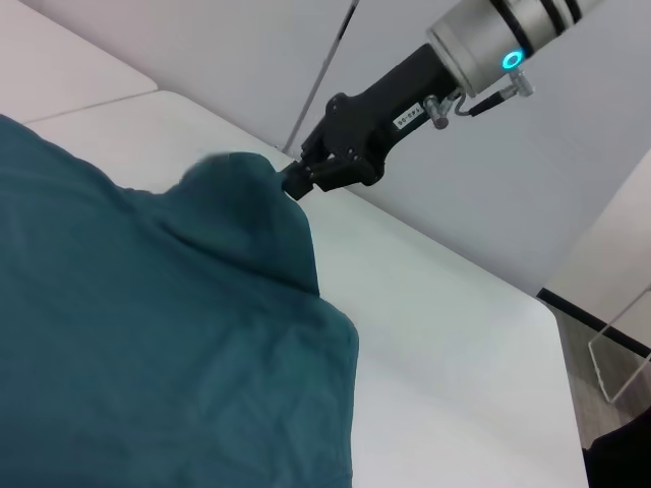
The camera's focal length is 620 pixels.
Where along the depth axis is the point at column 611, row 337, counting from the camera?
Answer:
2.646 m.
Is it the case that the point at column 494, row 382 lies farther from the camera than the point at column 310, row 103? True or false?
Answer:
False.
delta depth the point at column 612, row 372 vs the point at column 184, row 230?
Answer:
1.906 m.
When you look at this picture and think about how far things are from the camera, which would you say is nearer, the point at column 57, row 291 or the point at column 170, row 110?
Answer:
The point at column 57, row 291.
